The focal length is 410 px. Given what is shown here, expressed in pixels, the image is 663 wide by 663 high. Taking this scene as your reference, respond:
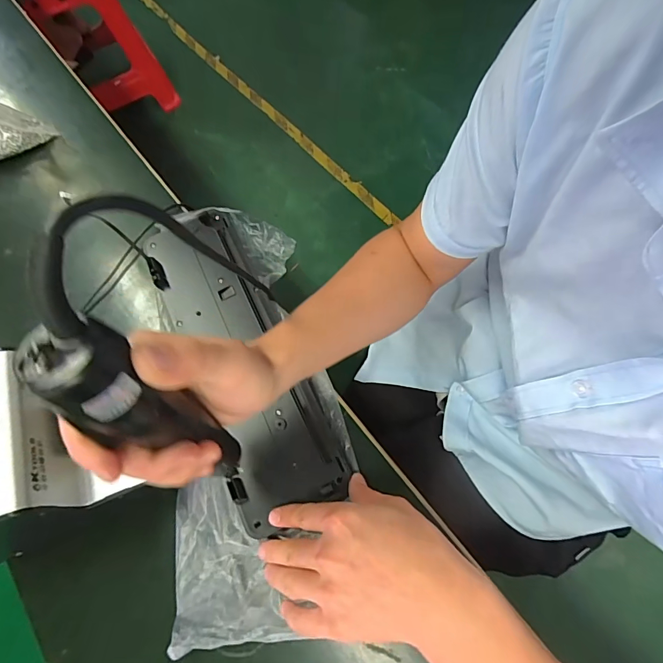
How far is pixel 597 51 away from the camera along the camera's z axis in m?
0.201

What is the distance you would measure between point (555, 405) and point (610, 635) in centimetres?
92.4

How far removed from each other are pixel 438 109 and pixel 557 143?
1.487 meters

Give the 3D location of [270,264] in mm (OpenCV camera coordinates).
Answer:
(-79, -89, 536)

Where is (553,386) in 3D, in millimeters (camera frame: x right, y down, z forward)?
(174, 43, 315)

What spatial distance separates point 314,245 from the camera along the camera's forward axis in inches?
51.89

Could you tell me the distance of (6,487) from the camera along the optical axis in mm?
287

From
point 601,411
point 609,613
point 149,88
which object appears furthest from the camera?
point 149,88

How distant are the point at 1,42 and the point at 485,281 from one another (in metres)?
0.872

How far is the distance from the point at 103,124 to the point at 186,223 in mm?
279

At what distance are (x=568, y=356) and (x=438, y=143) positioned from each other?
4.057 ft

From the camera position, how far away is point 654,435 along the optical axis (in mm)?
246

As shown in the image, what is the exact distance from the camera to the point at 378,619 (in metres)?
0.278

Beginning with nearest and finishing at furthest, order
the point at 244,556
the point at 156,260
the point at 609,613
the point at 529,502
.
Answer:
the point at 244,556 < the point at 529,502 < the point at 156,260 < the point at 609,613

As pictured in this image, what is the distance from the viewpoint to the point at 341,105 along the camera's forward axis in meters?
1.666

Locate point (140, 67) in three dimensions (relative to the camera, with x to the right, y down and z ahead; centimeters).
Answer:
(-65.2, -90.7, 140.2)

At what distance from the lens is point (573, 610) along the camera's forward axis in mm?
919

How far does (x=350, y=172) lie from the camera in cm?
140.2

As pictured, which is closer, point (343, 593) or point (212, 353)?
point (212, 353)

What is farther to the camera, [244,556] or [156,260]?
[156,260]

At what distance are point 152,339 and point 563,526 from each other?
1.419ft

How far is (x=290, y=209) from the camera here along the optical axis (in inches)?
52.37

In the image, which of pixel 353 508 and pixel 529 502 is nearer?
pixel 353 508
